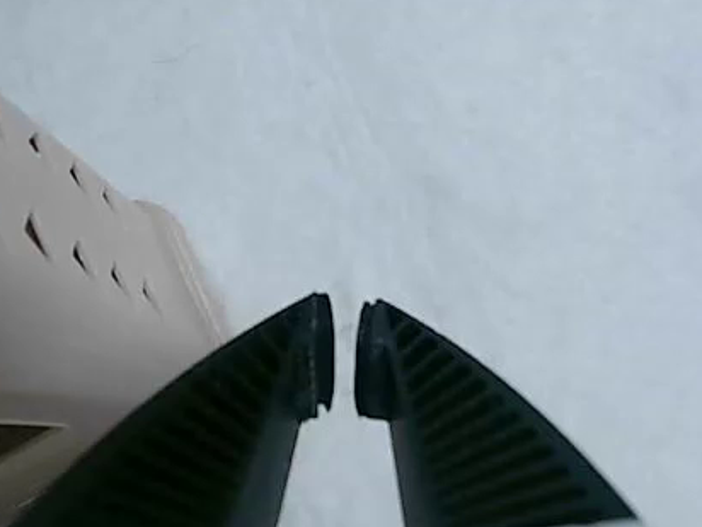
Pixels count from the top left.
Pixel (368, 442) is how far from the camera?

Looks like 210 millimetres.

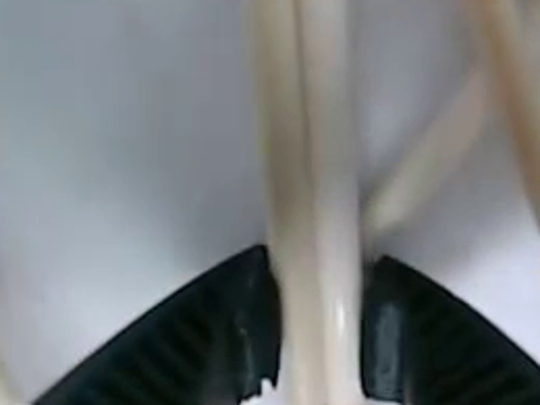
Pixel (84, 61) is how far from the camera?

Looks like 112 millimetres.

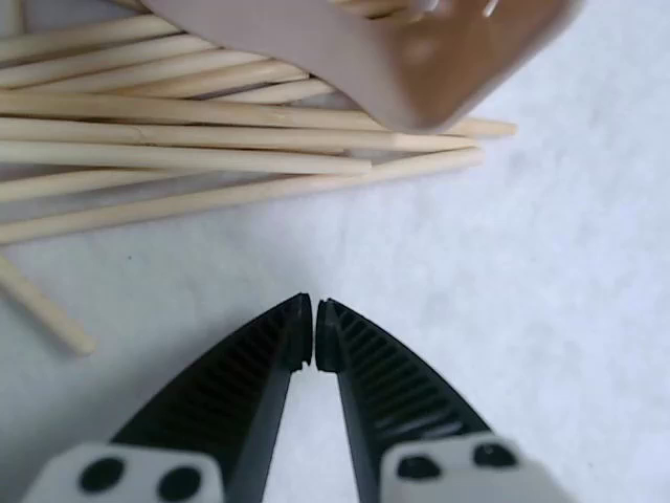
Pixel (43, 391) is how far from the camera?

Looks like 126 millimetres.

